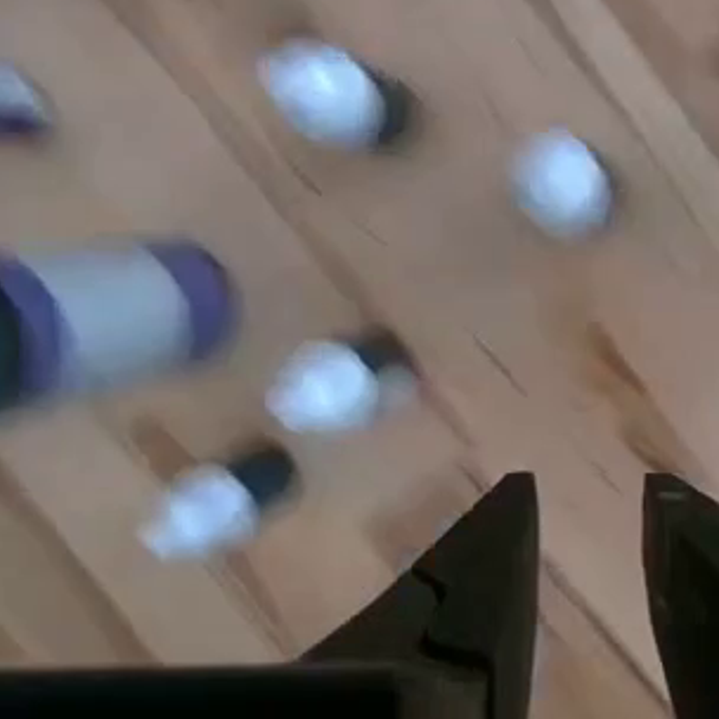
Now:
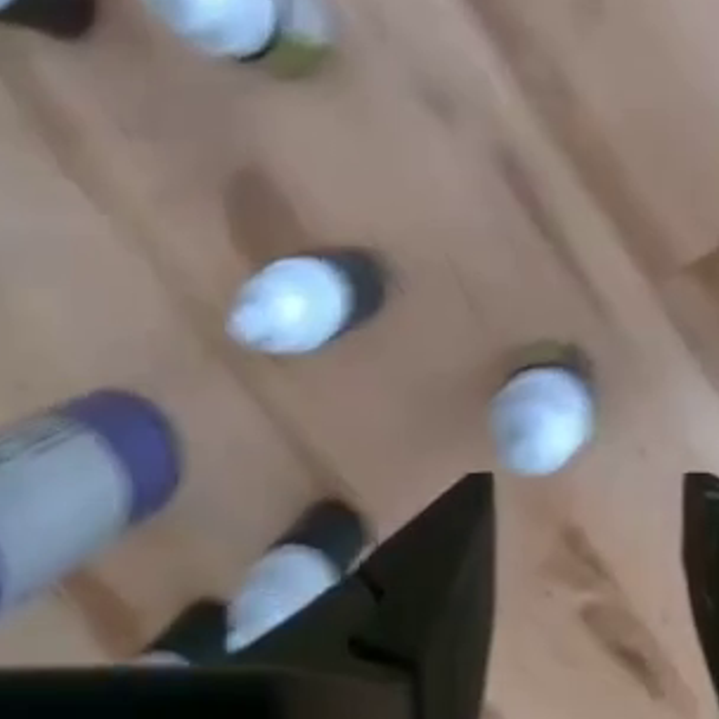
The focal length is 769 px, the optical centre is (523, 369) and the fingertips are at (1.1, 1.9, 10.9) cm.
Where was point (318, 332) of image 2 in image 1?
[352, 125]
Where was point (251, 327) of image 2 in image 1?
[285, 110]
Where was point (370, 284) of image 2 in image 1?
[400, 106]
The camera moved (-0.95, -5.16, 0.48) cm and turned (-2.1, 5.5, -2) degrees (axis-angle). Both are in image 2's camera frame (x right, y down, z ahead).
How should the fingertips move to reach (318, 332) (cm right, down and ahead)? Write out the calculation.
Same point in image 1: (352, 125)
Lens distortion: small
Corrected for the turn = (352, 125) rotated by (2.1, -5.5, 2) degrees = (279, 79)
Shift in y = 79 - 332 = -253 px
Pixels from centre = 79 - 369 = -290 px
Depth = (focal length × move down - pixels from centre × move ahead) / shift = (769 × (-5.16) - (-290) × 0.48) / (-253) = (-3968.04 - (-139.2)) / (-253) = -3828.84 / (-253) = 15.1 cm
Right of the camera = (x - centre x) × depth / focal length = (318 - 523) × 15.1 / 769 = -4.0 cm
Down from the camera = (y - centre y) × depth / focal length = (332 - 369) × 15.1 / 769 = -0.7 cm
From the fingertips = (right, down, depth) - fingertips = (-4.0, -0.7, 15.1) - (1.1, 1.9, 10.9) = (-5.1, -2.6, 4.2) cm
Would the fingertips close on that exact spot? no
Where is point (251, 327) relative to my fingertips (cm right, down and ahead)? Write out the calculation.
Same point in image 1: (285, 110)
Lens distortion: small
Corrected for the turn = (285, 110) rotated by (2.1, -5.5, 2) degrees = (208, 58)
Shift in y = 58 - 327 = -269 px
Pixels from centre = 58 - 369 = -311 px
Depth = (focal length × move down - pixels from centre × move ahead) / shift = (769 × (-5.16) - (-311) × 0.48) / (-269) = (-3968.04 - (-149.28)) / (-269) = -3818.76 / (-269) = 14.2 cm
Right of the camera = (x - centre x) × depth / focal length = (251 - 523) × 14.2 / 769 = -5.0 cm
Down from the camera = (y - centre y) × depth / focal length = (327 - 369) × 14.2 / 769 = -0.8 cm
From the fingertips = (right, down, depth) - fingertips = (-5.0, -0.8, 14.2) - (1.1, 1.9, 10.9) = (-6.1, -2.7, 3.3) cm
Would the fingertips close on that exact spot? no
